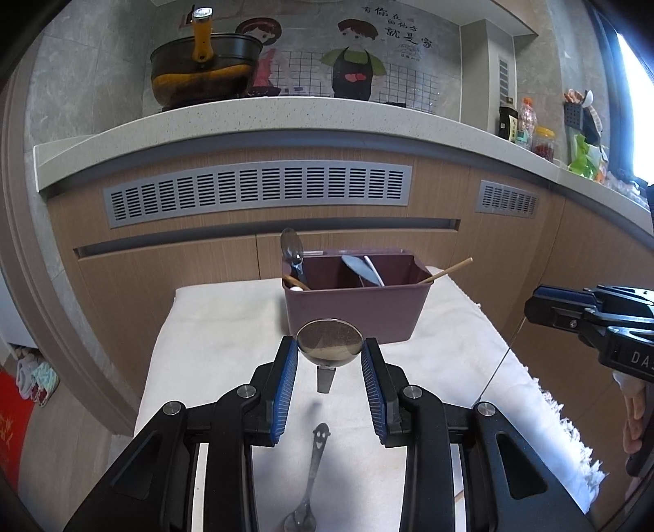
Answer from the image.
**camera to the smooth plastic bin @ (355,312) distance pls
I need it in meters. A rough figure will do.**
0.30 m

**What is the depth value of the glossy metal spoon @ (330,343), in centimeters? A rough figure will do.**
13 cm

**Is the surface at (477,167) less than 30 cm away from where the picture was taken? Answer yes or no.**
no

